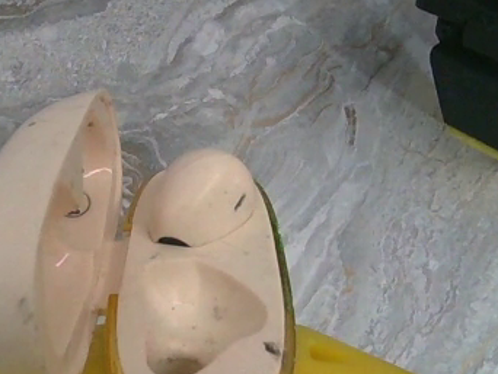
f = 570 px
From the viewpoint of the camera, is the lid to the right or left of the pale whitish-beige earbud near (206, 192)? left
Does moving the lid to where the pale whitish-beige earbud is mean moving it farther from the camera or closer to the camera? farther
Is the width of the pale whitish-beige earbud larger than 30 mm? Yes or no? no
